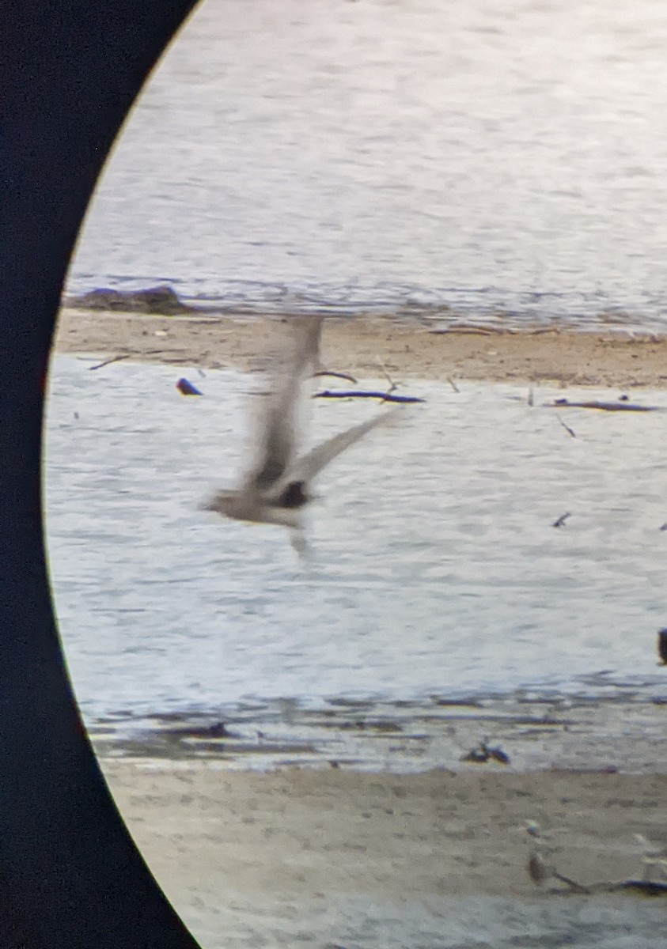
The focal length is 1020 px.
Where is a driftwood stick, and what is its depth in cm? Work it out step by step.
Pixel: (365, 395)
Endpoints: (316, 392), (425, 398)
Apparent size = √((425 − 316)² + (398 − 392)²) = 109 px
Real size ≈ 38.0 cm
Distance from the camera = focal length × real size / apparent size = 1020 × 38.0 / 109 = 355.6 cm
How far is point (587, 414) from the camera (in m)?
3.527
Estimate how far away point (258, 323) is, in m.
3.516
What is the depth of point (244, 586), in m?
3.581
